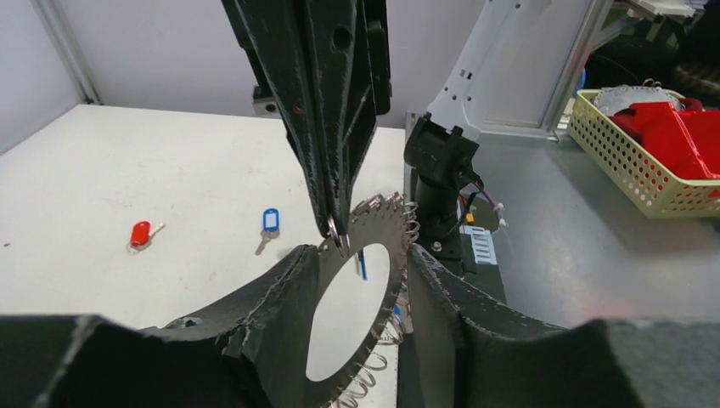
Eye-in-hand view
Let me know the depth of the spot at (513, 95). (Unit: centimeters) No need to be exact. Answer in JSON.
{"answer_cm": 73}
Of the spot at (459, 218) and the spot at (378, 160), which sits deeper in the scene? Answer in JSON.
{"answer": "spot at (378, 160)"}
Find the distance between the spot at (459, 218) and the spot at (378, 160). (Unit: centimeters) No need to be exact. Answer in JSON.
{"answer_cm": 20}
